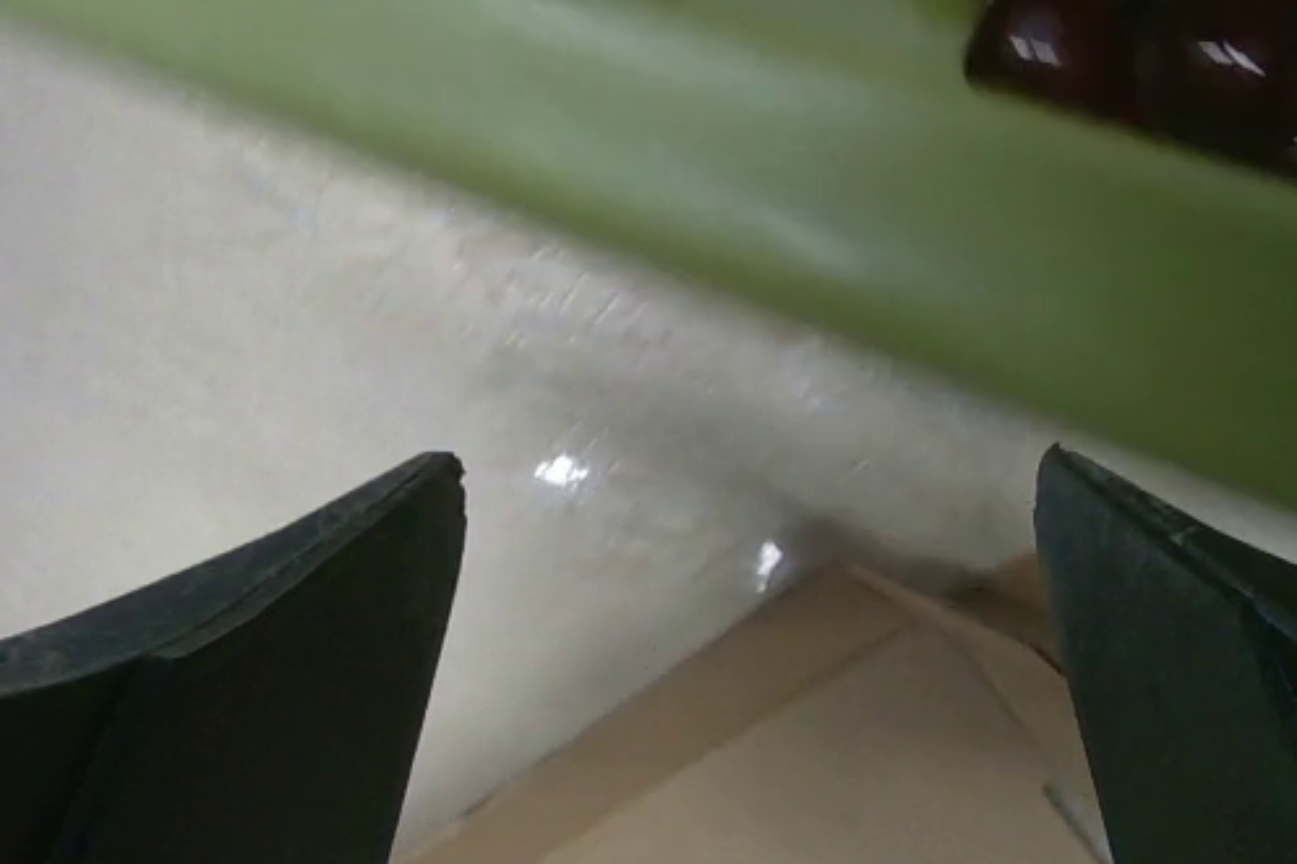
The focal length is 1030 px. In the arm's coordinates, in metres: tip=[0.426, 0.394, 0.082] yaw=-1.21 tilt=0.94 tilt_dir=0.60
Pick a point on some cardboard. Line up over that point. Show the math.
Cardboard: at (857, 784)
Where the gripper would land: (841, 447)
Offset right in the picture ≈ 0.002 m
Offset up in the picture ≈ -0.069 m
Picture right, in the arm's axes = (cos(yaw), sin(yaw)) = (cos(-1.21), sin(-1.21)) = (0.353, -0.936)
Picture up, in the arm's axes = (-sin(yaw), cos(yaw)) = (0.936, 0.353)
Move = offset right × picture right + offset up × picture up = 0.002 × (0.353, -0.936) + (-0.069) × (0.936, 0.353) = (-0.064, -0.026) m
New position = tip + move = (0.426, 0.394) + (-0.064, -0.026) = (0.362, 0.368) m
Distance to move = √((-0.064)² + (-0.026)²) = 0.069 m
Already lined up (within 0.02 m)? 0.069 ≥ 0.02, so no
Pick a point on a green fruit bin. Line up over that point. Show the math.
Green fruit bin: at (812, 14)
Where the gripper would land: (841, 447)
Offset right in the picture ≈ -0.004 m
Offset up in the picture ≈ 0.085 m
Picture right, in the arm's axes = (cos(yaw), sin(yaw)) = (cos(-1.21), sin(-1.21)) = (0.353, -0.936)
Picture up, in the arm's axes = (-sin(yaw), cos(yaw)) = (0.936, 0.353)
Move = offset right × picture right + offset up × picture up = -0.004 × (0.353, -0.936) + 0.085 × (0.936, 0.353) = (0.078, 0.034) m
New position = tip + move = (0.426, 0.394) + (0.078, 0.034) = (0.504, 0.428) m
Distance to move = √(0.078² + 0.034²) = 0.085 m
Already lined up (within 0.02 m)? 0.085 ≥ 0.02, so no
